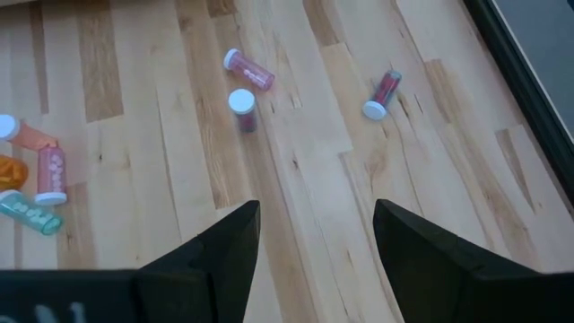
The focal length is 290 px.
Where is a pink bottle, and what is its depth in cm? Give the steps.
Position in the image: (238, 64)
Endpoints: (226, 55), (271, 85)
Size in the image = sqrt((271 - 226)^2 + (85 - 55)^2) = 54 px
Physical size ≈ 6.5 cm
Distance from the camera = focal length * physical size / size in the image = 290 * 6.5 / 54 = 34.9 cm
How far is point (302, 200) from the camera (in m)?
0.333
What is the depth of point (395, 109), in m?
0.367
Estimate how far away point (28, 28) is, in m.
0.389
